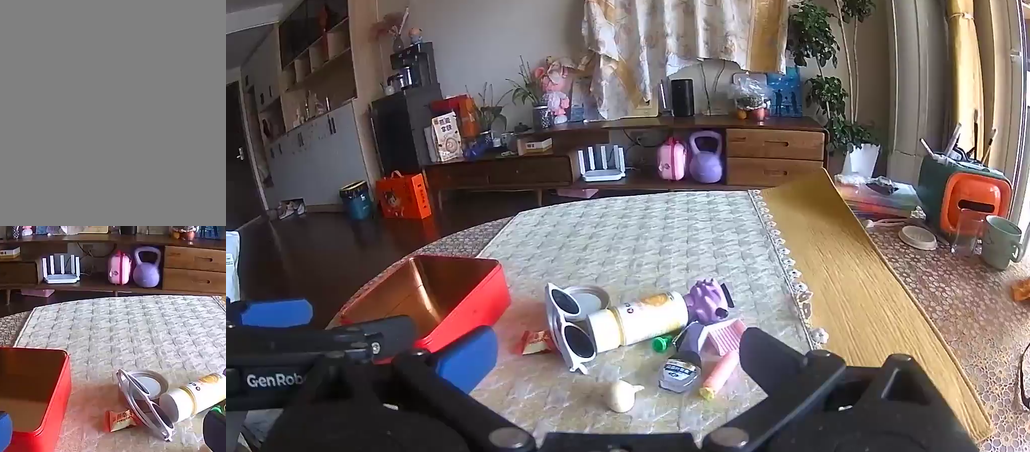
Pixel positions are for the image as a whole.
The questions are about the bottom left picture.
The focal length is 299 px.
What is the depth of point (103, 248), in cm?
213.2
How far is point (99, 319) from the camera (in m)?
0.703
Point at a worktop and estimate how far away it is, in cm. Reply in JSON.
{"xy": [150, 324], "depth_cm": 67.9}
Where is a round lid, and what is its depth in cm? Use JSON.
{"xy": [150, 383], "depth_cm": 44.7}
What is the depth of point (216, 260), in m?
1.752
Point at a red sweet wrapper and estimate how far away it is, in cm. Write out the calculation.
Location: (121, 419)
Edge pixels: (104, 421), (137, 419)
Span in the image = √((137 − 104)² + (421 − 419)²) = 33 px
Physical span ≈ 4.5 cm
Distance from the camera = focal length × physical span ÷ span in the image = 299 × 4.5 ÷ 33 = 40.8 cm
